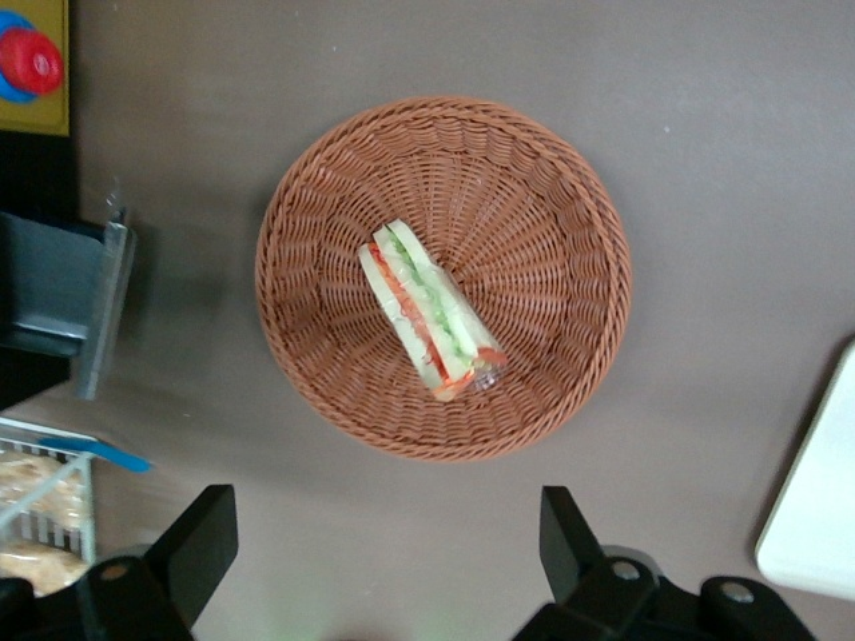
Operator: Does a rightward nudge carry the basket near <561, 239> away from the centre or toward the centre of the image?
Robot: away from the centre
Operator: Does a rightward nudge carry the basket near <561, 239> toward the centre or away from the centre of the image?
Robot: away from the centre
